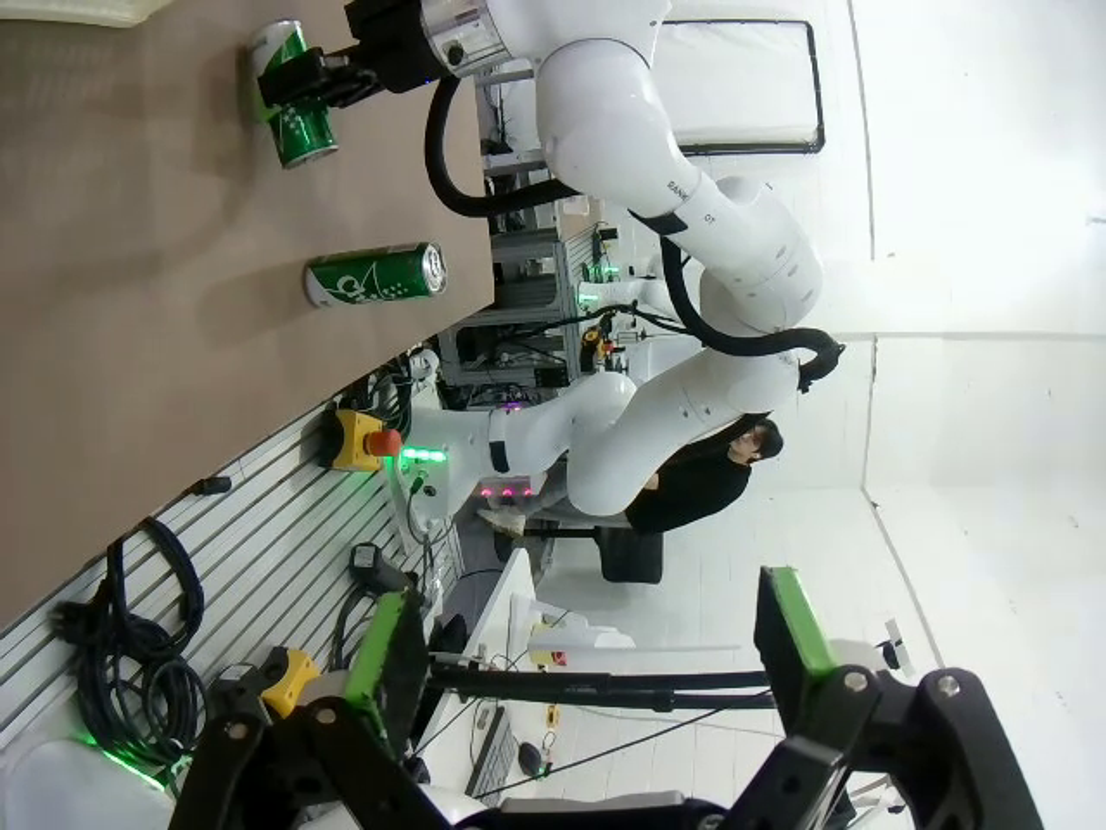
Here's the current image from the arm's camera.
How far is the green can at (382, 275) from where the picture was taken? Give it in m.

0.549

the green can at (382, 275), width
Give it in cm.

4.9

